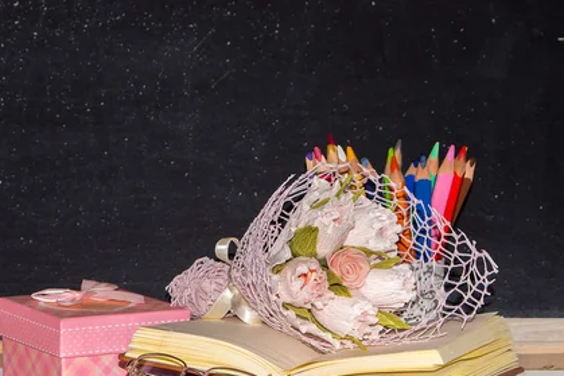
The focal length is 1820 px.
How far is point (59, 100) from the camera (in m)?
1.368
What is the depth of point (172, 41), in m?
1.362
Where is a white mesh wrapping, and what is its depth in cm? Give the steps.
Location: (432, 266)
Edge pixels: (182, 274), (494, 274)
Size in the image = 494 - 182 = 312 px
Actual size ≈ 19.8 cm
Distance = focal length * actual size / size in the image = 1820 * 19.8 / 312 = 115.5 cm
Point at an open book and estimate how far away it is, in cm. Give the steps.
Location: (346, 368)
Edge pixels: (131, 347), (521, 368)
Size in the image = sqrt((521 - 131)^2 + (368 - 347)^2) = 391 px
Actual size ≈ 23.0 cm
Distance = focal length * actual size / size in the image = 1820 * 23.0 / 391 = 107.1 cm
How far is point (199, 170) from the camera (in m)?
1.378
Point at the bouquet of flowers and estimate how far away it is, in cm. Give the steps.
Location: (342, 266)
Edge pixels: (167, 287), (493, 263)
Size in the image = sqrt((493 - 167)^2 + (287 - 263)^2) = 327 px
Actual size ≈ 20.1 cm
Distance = focal length * actual size / size in the image = 1820 * 20.1 / 327 = 111.9 cm
